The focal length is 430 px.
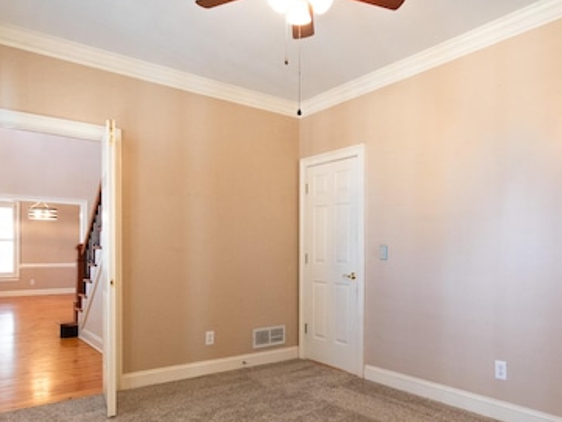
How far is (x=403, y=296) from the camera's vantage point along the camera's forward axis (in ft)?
11.8

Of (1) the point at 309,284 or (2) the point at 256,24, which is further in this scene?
(1) the point at 309,284

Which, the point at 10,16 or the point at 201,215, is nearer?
the point at 10,16

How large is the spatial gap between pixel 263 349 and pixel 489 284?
2.41 meters

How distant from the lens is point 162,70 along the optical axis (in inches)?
160

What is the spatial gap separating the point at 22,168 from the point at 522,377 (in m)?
9.38

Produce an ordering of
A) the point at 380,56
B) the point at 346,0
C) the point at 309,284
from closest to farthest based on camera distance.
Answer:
the point at 346,0
the point at 380,56
the point at 309,284

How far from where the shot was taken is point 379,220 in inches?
153

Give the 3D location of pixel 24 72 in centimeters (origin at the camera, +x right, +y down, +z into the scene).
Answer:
(-193, -102, 352)

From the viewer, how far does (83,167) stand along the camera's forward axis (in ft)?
32.5

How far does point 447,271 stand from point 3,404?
3627 millimetres

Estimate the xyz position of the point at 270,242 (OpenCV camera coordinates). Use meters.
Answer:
(-0.10, 0.35, 4.60)

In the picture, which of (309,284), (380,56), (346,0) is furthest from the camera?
(309,284)

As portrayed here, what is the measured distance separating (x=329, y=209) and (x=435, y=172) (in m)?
1.29

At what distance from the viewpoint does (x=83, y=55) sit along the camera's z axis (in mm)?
3739

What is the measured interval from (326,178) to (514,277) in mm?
2181

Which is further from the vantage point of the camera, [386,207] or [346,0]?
[386,207]

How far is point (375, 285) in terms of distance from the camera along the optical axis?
152 inches

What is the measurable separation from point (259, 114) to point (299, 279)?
182 centimetres

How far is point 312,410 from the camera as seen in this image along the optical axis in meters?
3.09

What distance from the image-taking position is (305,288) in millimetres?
4649

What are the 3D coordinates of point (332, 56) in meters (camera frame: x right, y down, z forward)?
(0.44, -1.27, 3.71)

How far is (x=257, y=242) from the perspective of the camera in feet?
14.8
